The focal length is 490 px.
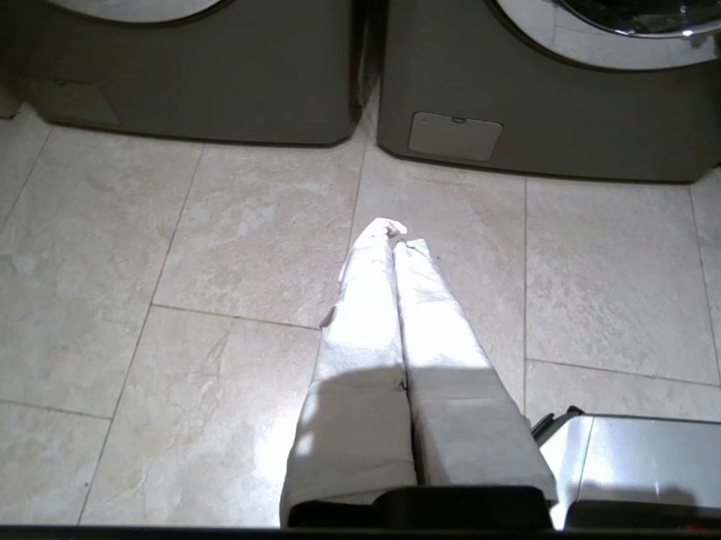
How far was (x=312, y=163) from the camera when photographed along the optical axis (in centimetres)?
99.3

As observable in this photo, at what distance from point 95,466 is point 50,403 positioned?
0.444 ft

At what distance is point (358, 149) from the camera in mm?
1010

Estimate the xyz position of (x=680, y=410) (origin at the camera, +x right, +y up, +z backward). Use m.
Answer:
(0.531, -0.235, -0.822)

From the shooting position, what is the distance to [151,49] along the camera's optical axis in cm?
77.7

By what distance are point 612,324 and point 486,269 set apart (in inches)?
9.43

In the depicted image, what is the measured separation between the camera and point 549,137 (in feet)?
2.925

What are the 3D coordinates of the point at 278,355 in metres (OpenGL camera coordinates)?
(-0.142, -0.146, -0.833)

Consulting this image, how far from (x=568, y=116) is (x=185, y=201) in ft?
2.336

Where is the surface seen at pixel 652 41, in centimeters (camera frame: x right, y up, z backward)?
(41.0, 32.2, -70.1)

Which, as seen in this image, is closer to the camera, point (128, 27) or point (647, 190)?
point (128, 27)

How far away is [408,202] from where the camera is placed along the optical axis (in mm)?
967

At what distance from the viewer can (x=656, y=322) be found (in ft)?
2.907

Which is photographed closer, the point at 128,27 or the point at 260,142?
the point at 128,27

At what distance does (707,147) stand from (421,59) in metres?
0.554

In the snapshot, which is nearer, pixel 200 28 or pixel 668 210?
pixel 200 28

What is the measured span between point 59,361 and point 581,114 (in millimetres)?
976

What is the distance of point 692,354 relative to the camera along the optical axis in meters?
0.865

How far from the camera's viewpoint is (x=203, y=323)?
850mm

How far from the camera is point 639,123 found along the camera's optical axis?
844mm

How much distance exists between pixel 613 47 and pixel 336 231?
52.8 cm
